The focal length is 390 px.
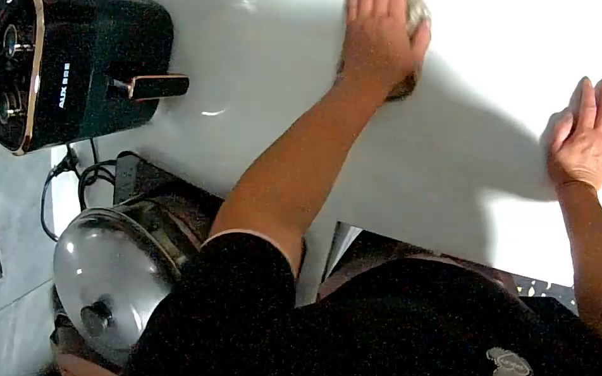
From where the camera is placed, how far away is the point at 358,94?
44.2cm

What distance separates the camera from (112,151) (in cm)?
67.2

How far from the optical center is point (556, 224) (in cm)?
47.9

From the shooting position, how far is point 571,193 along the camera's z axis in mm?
373

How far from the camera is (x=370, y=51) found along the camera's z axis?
44.6 centimetres

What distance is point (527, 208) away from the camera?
48.5 cm

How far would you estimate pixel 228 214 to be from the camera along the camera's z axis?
1.233 feet

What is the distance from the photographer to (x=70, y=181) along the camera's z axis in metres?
0.721

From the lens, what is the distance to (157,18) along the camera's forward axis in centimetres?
53.2
